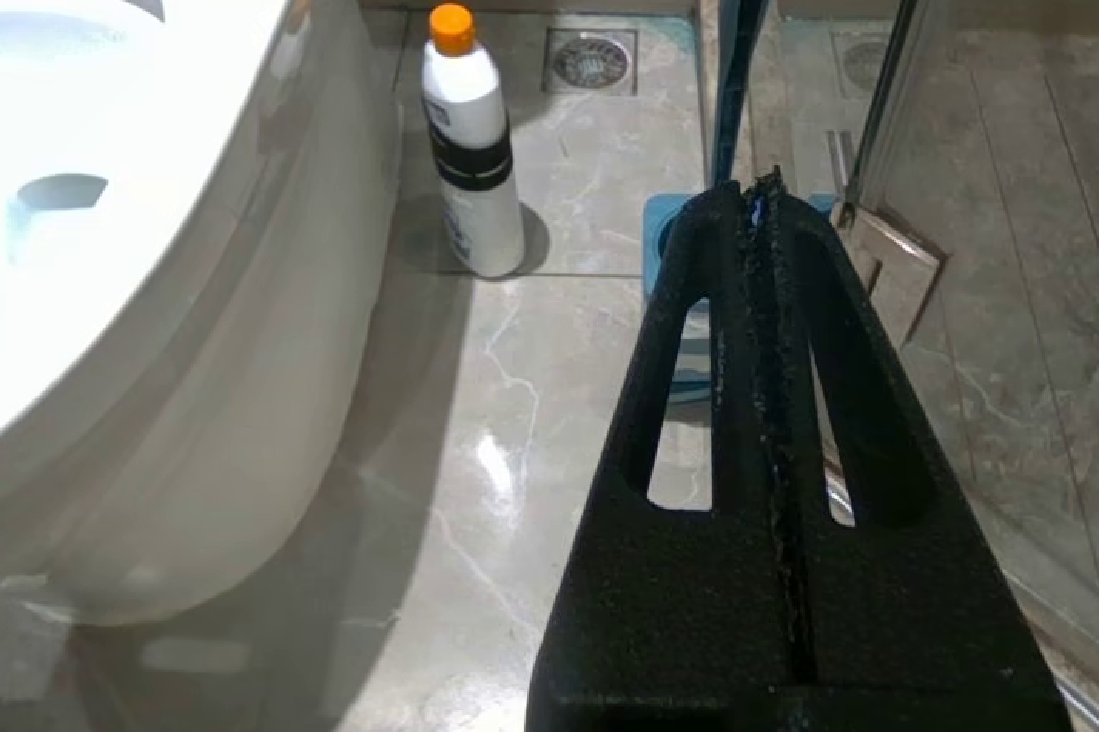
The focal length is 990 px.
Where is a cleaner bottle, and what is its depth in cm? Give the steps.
Position in the image: (469, 153)
Endpoints: (431, 147), (511, 134)
Size in pixels = √((511 − 431)² + (147 − 134)²) = 81 px
Real size ≈ 6.4 cm
Depth = focal length × real size / size in pixels = 990 × 6.4 / 81 = 78.2 cm
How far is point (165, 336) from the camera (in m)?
0.433
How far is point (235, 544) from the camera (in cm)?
69.0
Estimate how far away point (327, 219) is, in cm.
72.6
